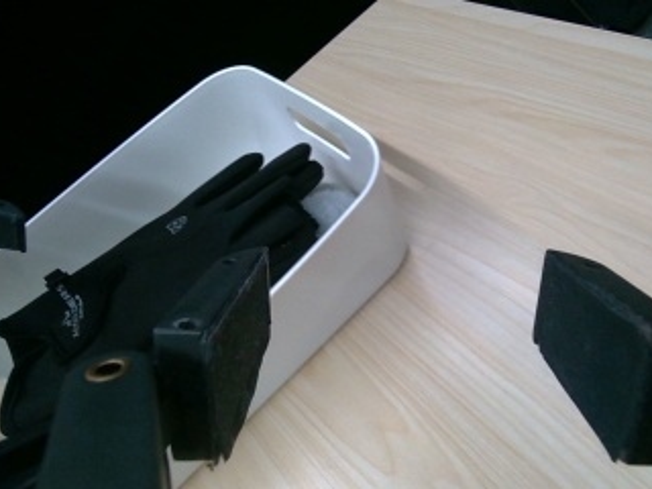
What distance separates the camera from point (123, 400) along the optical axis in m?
0.06

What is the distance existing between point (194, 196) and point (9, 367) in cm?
17.9

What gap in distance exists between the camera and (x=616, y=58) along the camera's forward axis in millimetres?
332

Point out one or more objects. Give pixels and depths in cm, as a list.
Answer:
- bin (357, 245): 24.5 cm

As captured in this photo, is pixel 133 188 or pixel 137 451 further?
pixel 133 188

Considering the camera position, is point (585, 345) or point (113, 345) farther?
point (113, 345)

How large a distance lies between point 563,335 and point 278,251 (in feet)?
0.62

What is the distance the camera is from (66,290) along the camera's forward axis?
27.8 centimetres

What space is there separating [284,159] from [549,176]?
0.18 meters

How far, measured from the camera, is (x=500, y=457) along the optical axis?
224 mm

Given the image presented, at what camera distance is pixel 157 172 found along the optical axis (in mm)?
365

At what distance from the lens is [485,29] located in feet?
1.34

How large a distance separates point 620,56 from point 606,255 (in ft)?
0.61

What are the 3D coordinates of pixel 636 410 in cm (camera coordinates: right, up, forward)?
(4.9, -2.6, 6.5)

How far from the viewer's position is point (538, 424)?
22.4cm

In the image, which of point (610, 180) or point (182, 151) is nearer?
point (610, 180)

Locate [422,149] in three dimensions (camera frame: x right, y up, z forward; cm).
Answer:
(8.0, 7.8, 35.8)

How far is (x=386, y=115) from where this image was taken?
39.8 cm
